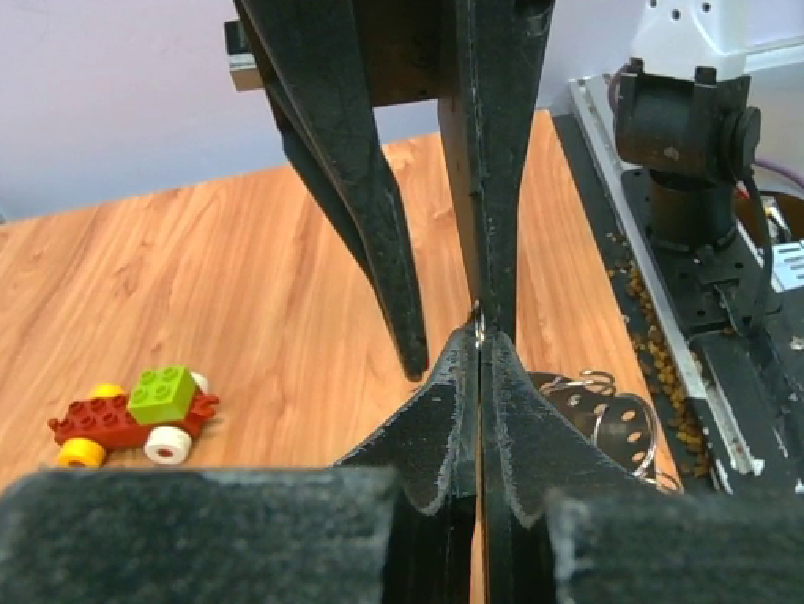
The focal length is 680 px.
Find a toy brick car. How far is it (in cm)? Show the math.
Location: (153, 418)
Opposite edges: (54, 437), (214, 407)
Size in the image = sqrt((214 - 54)**2 + (437 - 407)**2) = 163 px
True size ~ 11.0 cm
Distance from the camera = focal length * true size / size in the image = 680 * 11.0 / 163 = 45.9 cm
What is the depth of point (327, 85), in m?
0.13
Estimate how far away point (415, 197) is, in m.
0.65
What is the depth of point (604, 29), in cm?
74.4
